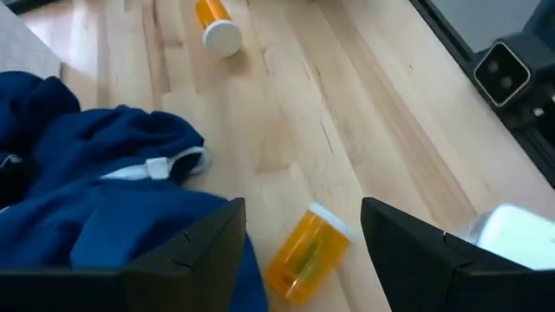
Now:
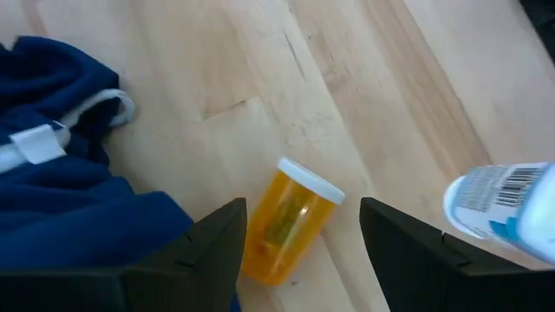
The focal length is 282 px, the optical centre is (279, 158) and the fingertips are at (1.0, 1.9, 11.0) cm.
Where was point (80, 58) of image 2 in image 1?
[184, 125]
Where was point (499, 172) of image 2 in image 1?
[475, 219]
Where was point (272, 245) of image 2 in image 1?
[295, 276]
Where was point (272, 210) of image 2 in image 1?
[298, 245]
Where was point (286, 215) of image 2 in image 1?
[309, 250]
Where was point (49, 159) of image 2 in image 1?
[159, 178]
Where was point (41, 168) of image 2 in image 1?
[155, 181]
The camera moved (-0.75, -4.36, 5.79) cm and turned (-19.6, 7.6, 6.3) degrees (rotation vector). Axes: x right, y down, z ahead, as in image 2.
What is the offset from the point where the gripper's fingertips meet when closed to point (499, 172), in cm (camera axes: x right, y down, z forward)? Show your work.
Match in image 1: (475, 219)
Lens distortion: small
Without the rotation = (475, 219) rotated by (19.6, -7.6, -6.3) degrees = (423, 102)
Disparity in x = 423 − 499 = -76 px
Pixels from centre = 423 − 279 = 144 px
Depth = (focal length × move right − pixels from centre × move ahead) / disparity = (282 × (-0.75) − 144 × 5.79) / (-76) = (-211.5 − 833.76) / (-76) = -1045.26 / (-76) = 13.8 cm
Right of the camera = (x − centre x) × depth / focal length = (499 − 279) × 13.8 / 282 = 10.8 cm
Down from the camera = (y − centre y) × depth / focal length = (172 − 158) × 13.8 / 282 = 0.7 cm
From the fingertips = (right, down, depth) − fingertips = (10.8, 0.7, 13.8) − (1.0, 1.9, 11.0) = (9.8, -1.2, 2.8) cm
If I closed now, would that point be between the fingertips? no
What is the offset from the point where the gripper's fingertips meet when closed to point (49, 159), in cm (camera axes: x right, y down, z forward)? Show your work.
Match in image 1: (159, 178)
Lens distortion: small
Without the rotation = (159, 178) rotated by (19.6, -7.6, -6.3) degrees = (105, 95)
Disparity in y = 95 − 159 = -64 px
Pixels from centre = 95 − 158 = -63 px
Depth = (focal length × move down − pixels from centre × move ahead) / disparity = (282 × (-4.36) − (-63) × 5.79) / (-64) = (-1229.52 − (-364.77)) / (-64) = -864.75 / (-64) = 13.5 cm
Right of the camera ≈ -11.2 cm
Down from the camera ≈ 0.1 cm
From the fingertips = (right, down, depth) − fingertips = (-11.2, 0.1, 13.5) − (1.0, 1.9, 11.0) = (-12.2, -1.8, 2.5) cm
If I closed now, would that point be between the fingertips? no
